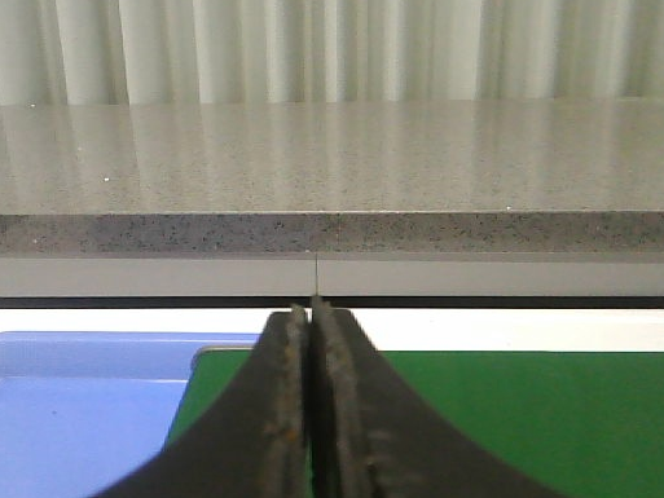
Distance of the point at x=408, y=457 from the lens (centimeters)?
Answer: 7.2 cm
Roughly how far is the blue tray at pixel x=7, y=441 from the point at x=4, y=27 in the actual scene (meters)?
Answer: 0.872 m
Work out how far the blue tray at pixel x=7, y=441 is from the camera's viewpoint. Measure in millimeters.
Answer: 424 mm
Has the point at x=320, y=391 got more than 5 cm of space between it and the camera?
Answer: Yes
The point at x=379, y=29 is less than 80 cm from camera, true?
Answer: No
